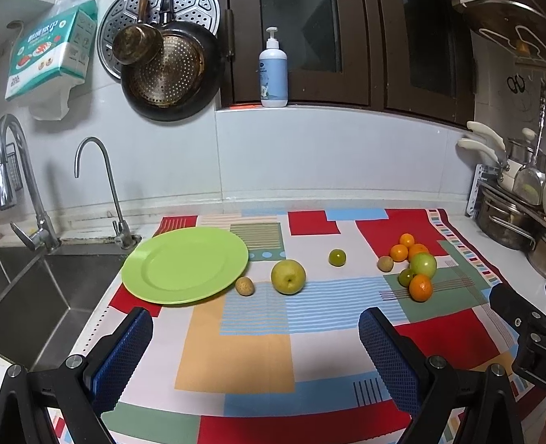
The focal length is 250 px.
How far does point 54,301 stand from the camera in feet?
1.562

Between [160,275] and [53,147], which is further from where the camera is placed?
[53,147]

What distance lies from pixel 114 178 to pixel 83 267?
0.773ft

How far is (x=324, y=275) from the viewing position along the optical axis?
1.283ft

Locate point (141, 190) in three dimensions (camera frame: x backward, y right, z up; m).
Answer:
(-0.551, -0.322, 0.081)

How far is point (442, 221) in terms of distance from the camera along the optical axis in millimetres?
556

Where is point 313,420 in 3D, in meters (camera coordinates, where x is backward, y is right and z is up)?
(-0.182, 0.043, -0.188)

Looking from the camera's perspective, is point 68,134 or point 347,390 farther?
point 68,134

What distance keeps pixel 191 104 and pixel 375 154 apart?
0.425 meters

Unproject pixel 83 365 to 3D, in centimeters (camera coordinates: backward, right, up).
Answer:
(-5.4, -6.1, -4.6)

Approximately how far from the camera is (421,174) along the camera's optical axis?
1.885 feet

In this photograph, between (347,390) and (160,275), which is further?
(160,275)

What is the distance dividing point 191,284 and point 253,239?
16.9 cm

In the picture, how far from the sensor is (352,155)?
0.548 metres

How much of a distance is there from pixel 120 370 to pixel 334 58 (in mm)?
670

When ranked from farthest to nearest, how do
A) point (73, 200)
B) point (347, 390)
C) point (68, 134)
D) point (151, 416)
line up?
point (73, 200) → point (68, 134) → point (347, 390) → point (151, 416)

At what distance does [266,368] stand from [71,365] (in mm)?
228

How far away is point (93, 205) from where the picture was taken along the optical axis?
55.2 centimetres

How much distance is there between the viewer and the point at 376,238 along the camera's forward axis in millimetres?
490

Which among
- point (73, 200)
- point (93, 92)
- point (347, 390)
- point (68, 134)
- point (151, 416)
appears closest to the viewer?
point (151, 416)

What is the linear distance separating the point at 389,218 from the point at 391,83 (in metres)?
0.355

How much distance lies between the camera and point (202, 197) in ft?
1.876

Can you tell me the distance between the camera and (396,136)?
530 millimetres
